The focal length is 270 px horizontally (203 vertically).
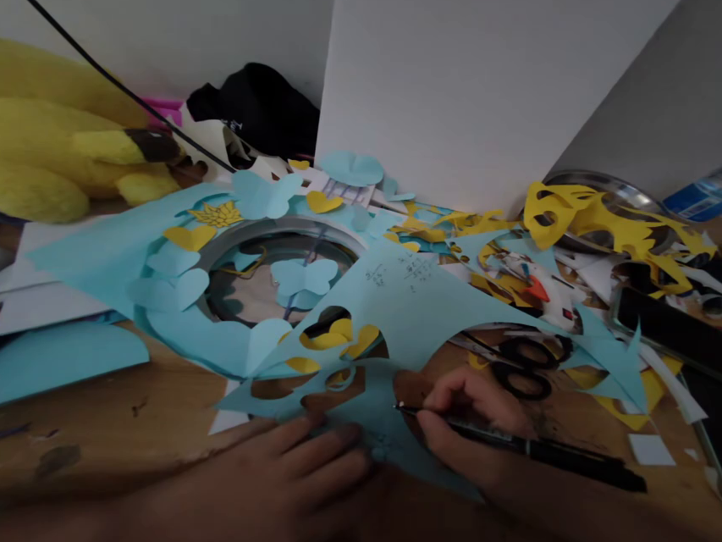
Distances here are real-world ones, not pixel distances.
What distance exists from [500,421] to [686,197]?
0.454 meters

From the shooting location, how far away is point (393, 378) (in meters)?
0.226

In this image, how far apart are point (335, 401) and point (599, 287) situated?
32.9 cm

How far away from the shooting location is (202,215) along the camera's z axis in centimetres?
22.4

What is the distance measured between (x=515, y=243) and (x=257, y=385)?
1.075 ft

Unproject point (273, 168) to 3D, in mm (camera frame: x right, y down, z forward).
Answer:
(-99, -156, 315)

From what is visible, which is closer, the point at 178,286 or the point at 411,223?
the point at 178,286

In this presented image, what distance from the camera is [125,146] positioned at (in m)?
0.256

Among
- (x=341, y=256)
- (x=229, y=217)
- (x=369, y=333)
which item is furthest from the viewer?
(x=341, y=256)

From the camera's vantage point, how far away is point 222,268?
9.69 inches

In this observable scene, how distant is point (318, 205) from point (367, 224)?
0.048 m

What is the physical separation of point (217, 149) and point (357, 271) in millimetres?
275

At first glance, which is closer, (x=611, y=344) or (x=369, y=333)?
(x=369, y=333)

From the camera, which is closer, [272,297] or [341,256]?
[272,297]

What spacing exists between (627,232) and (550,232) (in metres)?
0.083

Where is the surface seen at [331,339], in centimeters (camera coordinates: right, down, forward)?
(-2.0, 6.4, 19.8)

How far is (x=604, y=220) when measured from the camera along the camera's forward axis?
0.285 m

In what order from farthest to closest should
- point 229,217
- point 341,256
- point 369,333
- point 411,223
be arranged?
point 411,223 → point 341,256 → point 229,217 → point 369,333

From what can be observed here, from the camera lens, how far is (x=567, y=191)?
302 mm

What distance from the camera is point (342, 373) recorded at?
0.227 meters

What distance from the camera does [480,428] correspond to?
0.512 ft

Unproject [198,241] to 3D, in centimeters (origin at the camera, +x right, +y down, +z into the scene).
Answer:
(-12.1, -3.0, 21.5)

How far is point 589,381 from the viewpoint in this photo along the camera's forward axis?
0.775 feet
